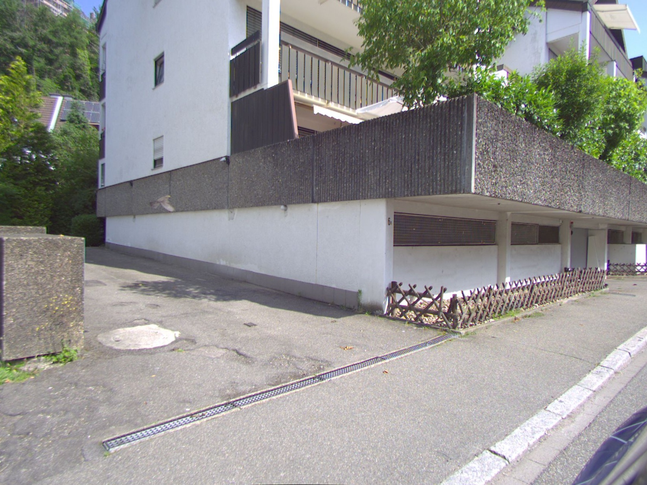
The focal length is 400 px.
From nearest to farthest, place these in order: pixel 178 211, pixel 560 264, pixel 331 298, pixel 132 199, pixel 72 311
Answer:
pixel 72 311 < pixel 331 298 < pixel 178 211 < pixel 560 264 < pixel 132 199

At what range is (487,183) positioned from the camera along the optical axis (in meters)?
5.88

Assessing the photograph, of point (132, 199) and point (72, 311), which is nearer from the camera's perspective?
point (72, 311)

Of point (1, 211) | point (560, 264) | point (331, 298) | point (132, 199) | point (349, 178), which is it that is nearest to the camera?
point (349, 178)

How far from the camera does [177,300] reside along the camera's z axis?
23.6ft

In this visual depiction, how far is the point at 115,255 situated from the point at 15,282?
12169 millimetres

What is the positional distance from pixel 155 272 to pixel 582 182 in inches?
416

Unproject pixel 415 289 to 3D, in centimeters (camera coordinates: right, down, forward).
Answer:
(174, 85, 777)

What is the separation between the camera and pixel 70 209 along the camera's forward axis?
73.2 feet

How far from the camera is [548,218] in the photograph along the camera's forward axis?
1275cm

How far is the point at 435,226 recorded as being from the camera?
8399 millimetres

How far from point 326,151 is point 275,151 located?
160 centimetres

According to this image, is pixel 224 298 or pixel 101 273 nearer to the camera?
pixel 224 298

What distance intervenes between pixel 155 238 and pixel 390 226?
10082 mm

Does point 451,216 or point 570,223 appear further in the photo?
point 570,223

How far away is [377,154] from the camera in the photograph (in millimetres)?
6797

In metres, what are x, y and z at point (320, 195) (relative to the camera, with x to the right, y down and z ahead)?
(-0.06, -0.86, 7.75)

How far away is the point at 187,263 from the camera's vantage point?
39.9 feet

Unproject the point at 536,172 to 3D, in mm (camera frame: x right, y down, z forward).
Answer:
(3710, -1174, 7241)

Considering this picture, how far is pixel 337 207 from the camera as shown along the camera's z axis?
7.63m

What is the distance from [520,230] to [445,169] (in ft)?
22.3

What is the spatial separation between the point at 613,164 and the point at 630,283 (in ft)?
20.3

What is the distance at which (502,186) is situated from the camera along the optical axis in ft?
20.7
